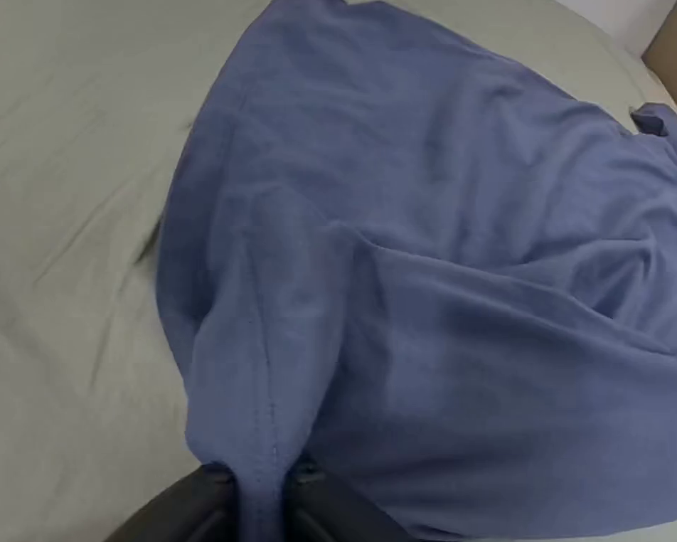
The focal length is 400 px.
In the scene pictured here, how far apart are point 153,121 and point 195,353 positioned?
0.395 ft

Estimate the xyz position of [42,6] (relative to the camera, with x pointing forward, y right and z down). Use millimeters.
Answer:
(212, -221, -215)

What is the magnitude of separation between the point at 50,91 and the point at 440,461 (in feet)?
0.817

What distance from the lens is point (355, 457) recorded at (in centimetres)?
11.9

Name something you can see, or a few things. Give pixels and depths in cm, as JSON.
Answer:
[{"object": "shirt", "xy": [462, 242], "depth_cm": 17.5}]

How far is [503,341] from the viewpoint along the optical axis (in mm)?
146

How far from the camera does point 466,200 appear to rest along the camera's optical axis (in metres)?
0.191

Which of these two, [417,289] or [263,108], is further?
[263,108]

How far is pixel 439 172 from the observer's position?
0.196 metres

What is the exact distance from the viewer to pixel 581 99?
366 millimetres

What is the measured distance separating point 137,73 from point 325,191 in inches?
5.12

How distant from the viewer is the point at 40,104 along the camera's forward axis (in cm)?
15.7

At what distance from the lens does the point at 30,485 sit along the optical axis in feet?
0.268

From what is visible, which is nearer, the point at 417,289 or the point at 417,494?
the point at 417,494

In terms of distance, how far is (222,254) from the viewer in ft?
0.443

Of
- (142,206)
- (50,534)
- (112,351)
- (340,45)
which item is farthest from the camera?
(340,45)

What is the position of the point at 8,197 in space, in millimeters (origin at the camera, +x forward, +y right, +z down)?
(126, -134, -32)

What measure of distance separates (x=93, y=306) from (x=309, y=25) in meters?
0.233
